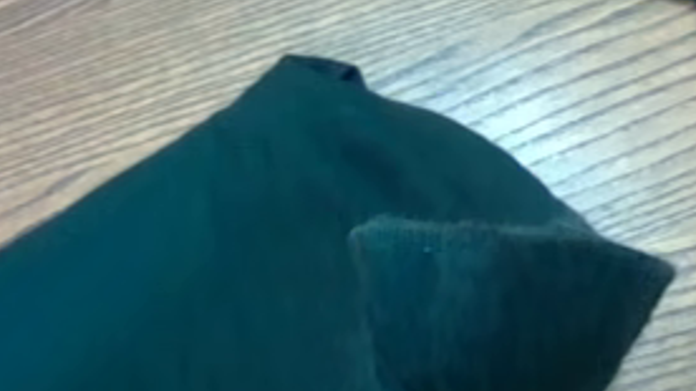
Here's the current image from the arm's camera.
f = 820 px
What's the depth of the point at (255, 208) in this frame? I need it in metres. 0.38 m
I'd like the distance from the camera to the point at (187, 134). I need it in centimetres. 41 cm
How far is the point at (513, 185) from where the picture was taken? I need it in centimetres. 36 cm
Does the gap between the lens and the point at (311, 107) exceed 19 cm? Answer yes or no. Yes
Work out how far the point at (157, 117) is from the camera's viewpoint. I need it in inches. 16 in
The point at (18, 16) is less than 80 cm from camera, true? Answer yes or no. Yes
